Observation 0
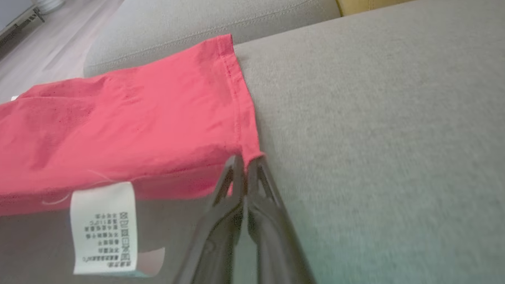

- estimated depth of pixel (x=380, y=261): 14.2 centimeters
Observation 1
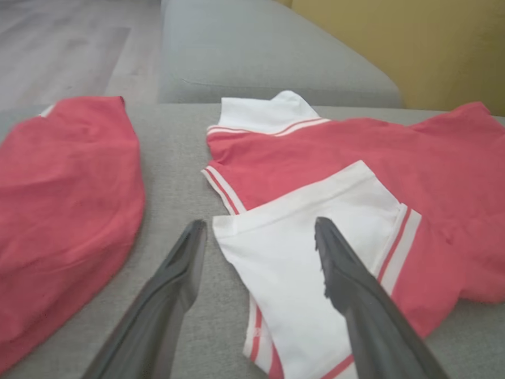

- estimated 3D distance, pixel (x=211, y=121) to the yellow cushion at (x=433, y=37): 60.5 centimeters
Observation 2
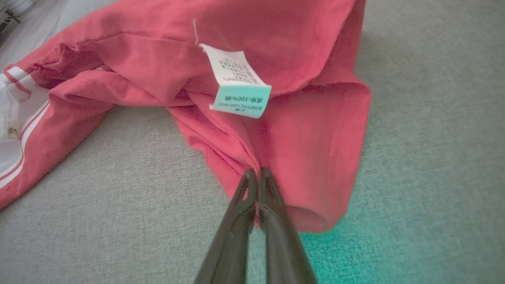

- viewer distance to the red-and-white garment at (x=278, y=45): 12.0 centimeters
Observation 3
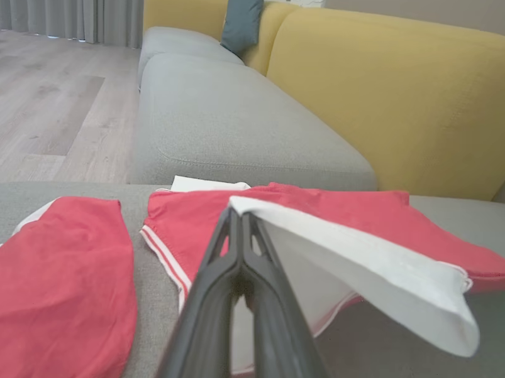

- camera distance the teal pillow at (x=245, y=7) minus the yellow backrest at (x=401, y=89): 96.8 centimeters
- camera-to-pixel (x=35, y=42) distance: 259.4 centimeters
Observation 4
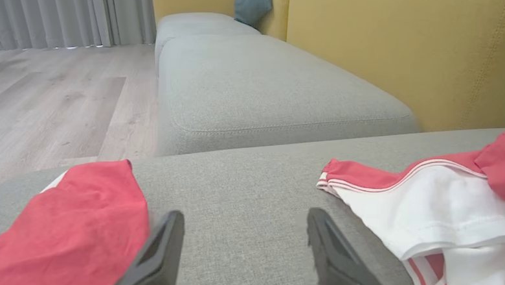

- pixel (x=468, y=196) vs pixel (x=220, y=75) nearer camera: pixel (x=468, y=196)
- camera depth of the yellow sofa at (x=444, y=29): 70.7 centimeters
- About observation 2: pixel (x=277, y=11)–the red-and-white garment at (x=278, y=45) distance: 1.7 centimeters
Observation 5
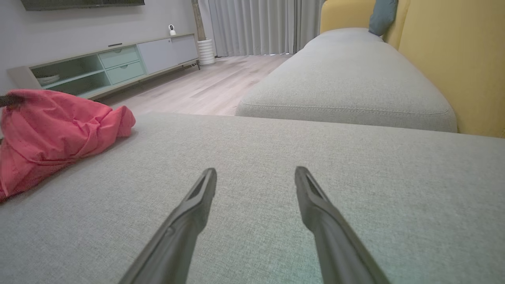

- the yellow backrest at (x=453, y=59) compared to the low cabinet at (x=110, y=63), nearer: the yellow backrest
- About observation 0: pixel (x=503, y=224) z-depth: 13.9 centimeters
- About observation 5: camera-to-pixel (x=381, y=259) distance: 13.0 centimeters
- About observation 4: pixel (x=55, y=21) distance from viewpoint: 324.3 centimeters
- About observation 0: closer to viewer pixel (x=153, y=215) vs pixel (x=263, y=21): pixel (x=153, y=215)
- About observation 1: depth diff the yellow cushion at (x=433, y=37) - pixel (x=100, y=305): 46.5 centimeters
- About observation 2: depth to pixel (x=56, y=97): 14.4 centimeters
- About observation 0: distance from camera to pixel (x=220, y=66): 28.4 centimeters
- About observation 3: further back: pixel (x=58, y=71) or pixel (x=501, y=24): pixel (x=58, y=71)
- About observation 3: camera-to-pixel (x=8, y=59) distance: 201.0 centimeters
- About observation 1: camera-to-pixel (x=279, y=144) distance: 27.3 centimeters
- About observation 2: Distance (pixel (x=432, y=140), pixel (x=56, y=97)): 25.0 centimeters
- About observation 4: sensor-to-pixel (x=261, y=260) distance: 23.9 centimeters
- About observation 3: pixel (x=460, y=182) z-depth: 74.2 centimeters
